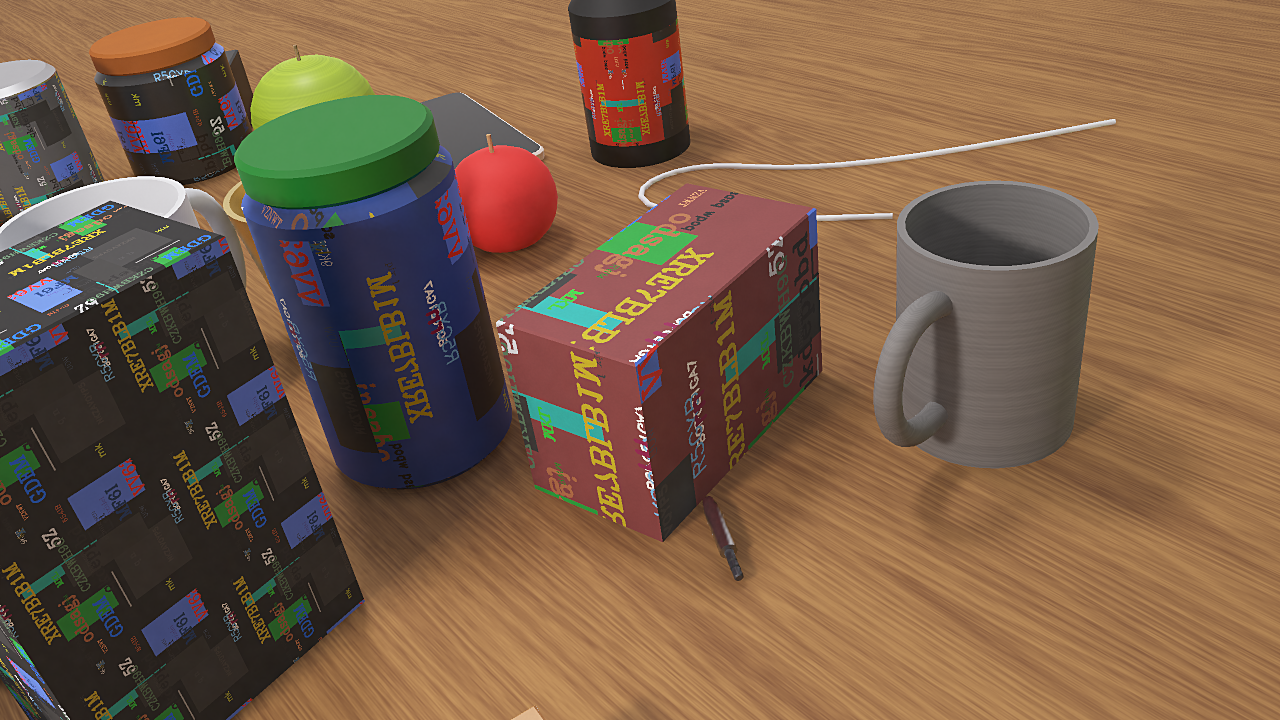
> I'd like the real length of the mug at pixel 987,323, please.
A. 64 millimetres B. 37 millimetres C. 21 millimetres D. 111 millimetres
D
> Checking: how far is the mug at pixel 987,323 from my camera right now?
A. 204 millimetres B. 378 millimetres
B
